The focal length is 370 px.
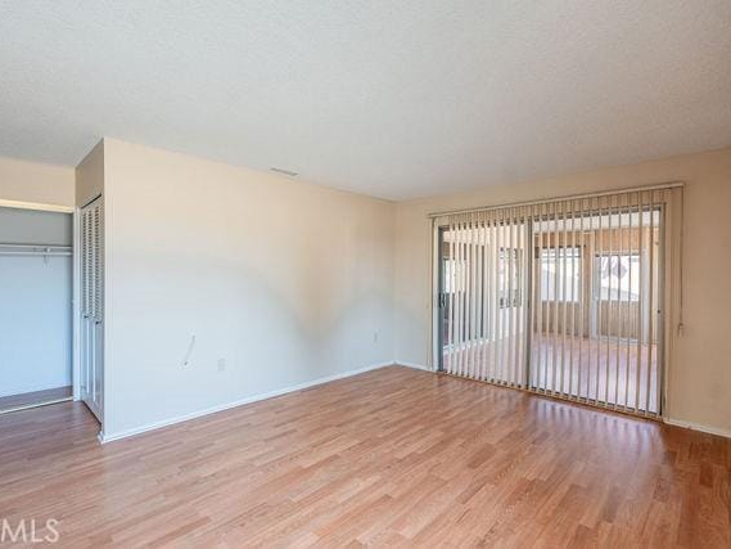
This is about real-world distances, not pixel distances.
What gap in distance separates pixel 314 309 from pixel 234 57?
10.4 ft

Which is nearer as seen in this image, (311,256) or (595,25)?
(595,25)

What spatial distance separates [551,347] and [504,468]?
201 centimetres

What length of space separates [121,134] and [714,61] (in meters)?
3.94

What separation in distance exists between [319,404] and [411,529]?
2072mm

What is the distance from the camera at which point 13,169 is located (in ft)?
11.4

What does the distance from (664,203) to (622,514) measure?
9.49 ft

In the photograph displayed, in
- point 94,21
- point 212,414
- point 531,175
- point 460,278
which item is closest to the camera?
point 94,21

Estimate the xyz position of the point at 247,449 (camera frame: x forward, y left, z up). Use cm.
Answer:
(289, 95, -140)

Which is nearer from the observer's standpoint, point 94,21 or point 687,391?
point 94,21

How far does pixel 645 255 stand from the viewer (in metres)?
3.79

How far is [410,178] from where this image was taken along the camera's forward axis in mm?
4369

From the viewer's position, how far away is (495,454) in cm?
292

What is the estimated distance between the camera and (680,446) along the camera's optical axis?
10.2ft

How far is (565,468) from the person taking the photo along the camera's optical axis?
2.72 metres

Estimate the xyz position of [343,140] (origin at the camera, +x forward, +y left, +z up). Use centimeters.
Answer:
(314, 19, 115)

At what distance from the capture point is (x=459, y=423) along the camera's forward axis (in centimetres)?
351

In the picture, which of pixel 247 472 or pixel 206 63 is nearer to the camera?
pixel 206 63

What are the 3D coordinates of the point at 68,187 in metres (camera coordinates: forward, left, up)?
(3.82, 3.21, 0.95)

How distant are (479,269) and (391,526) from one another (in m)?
3.49

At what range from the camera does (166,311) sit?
3.32 metres

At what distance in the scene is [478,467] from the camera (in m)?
2.71

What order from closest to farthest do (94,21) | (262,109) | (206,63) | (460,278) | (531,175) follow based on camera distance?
(94,21)
(206,63)
(262,109)
(531,175)
(460,278)
